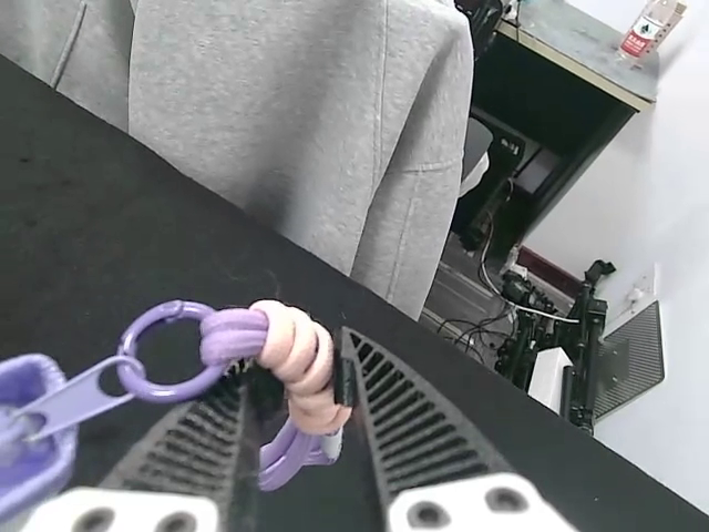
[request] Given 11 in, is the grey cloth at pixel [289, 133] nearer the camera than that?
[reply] no
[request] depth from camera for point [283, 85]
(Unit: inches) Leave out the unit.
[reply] 17.0
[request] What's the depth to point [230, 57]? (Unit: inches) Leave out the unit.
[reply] 16.9
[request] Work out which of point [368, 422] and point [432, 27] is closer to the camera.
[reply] point [368, 422]
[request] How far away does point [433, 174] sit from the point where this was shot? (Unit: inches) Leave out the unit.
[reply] 17.6
